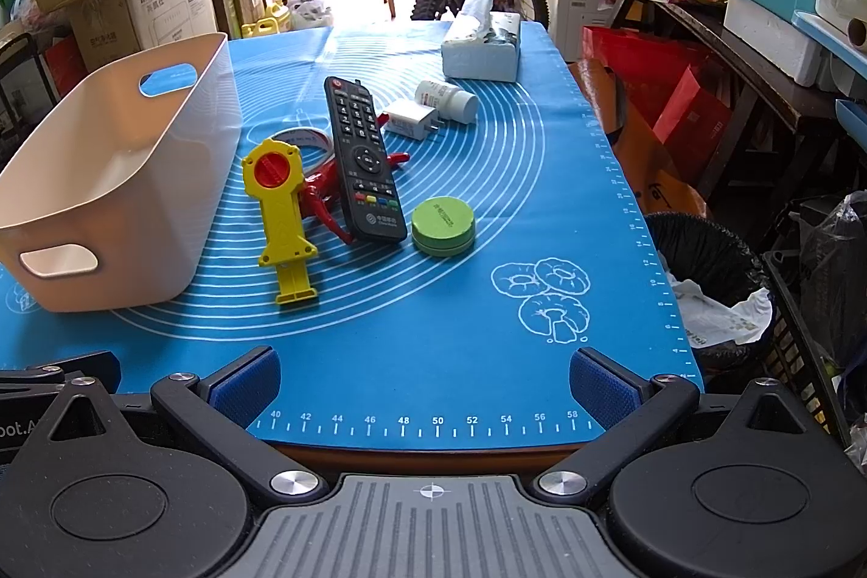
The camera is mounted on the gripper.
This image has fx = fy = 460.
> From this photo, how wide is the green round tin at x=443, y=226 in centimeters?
4.6 cm
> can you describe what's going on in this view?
a two-fingered gripper is facing a table covered with a printed mat, with a small group of items in the middle including a remote, a yellow plastic piece, a round lidded container and a white bottle. a large plastic bin sits on the left and a tissue box is at the back. around the table there's clutter like cardboard boxes, bags and a lined trash can.
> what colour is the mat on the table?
blue with white markings
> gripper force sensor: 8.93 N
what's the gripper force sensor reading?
8.93 N
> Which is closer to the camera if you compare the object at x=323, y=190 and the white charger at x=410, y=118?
the object at x=323, y=190
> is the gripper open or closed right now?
it's open, with its two fingers spread apart.
